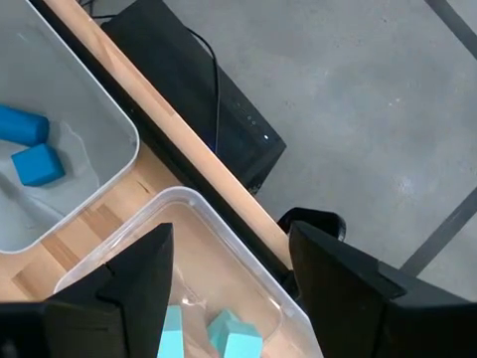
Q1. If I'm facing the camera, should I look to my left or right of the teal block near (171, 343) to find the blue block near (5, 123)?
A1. right

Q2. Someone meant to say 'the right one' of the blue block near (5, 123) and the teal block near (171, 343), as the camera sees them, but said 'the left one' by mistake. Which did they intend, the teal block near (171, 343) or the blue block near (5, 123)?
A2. the teal block

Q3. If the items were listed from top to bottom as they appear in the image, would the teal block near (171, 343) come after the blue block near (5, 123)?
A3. yes

